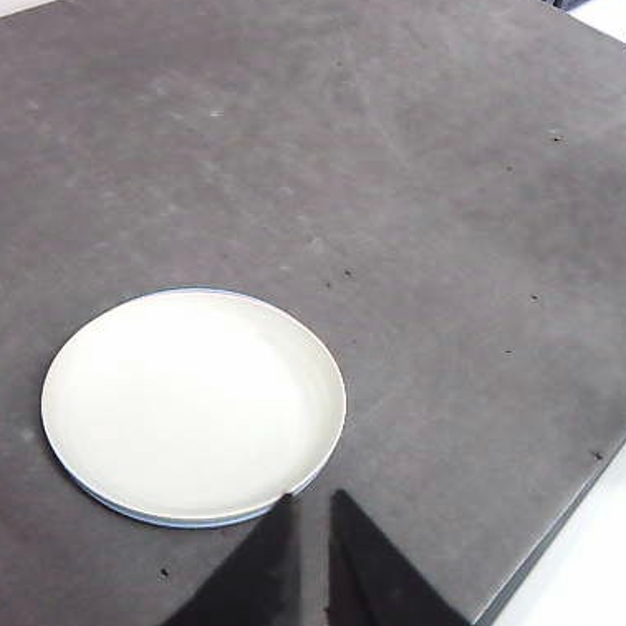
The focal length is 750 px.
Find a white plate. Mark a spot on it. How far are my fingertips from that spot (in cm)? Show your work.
Where the fingertips would meet: at (321, 514), depth ≈ 12.3 cm
White plate: at (194, 406), depth ≈ 53.3 cm
Ahead = object depth − fingertip depth = 53.3 − 12.3 = 41.0 cm
Right of the fingertips ≈ -8.7 cm
Down from the fingertips ≈ 2.2 cm
Straight-line distance = √(ahead² + right² + down²) = √(41.0² + (-8.7)² + 2.2²) = 42.0 cm
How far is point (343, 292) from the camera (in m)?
0.63
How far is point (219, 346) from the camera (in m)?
0.57
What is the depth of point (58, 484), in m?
0.49
